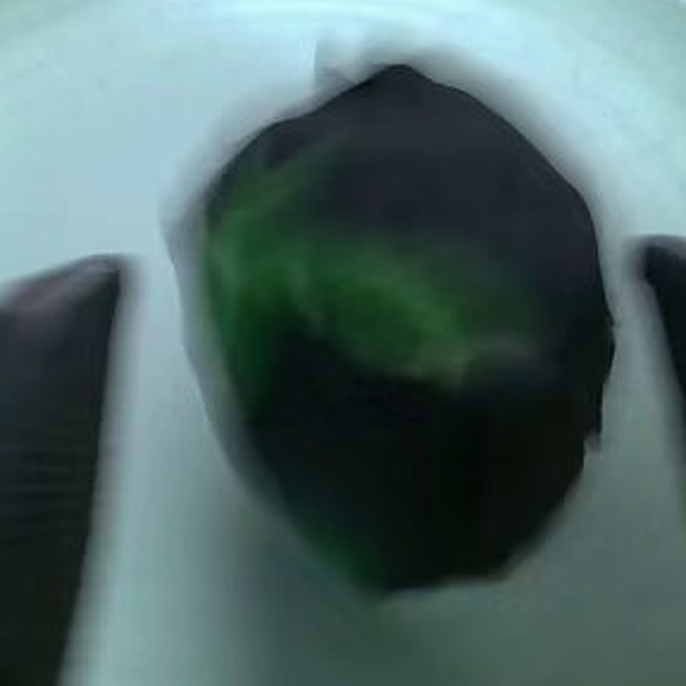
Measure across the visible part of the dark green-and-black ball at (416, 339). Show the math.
Physical size: about 4.8 cm
Opposite edges: (231, 160), (571, 489)
Apparent size = sqrt((571 - 231)^2 + (489 - 160)^2) = 473 px
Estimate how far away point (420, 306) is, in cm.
8.1
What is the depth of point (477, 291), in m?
0.082
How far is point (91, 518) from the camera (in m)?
0.085
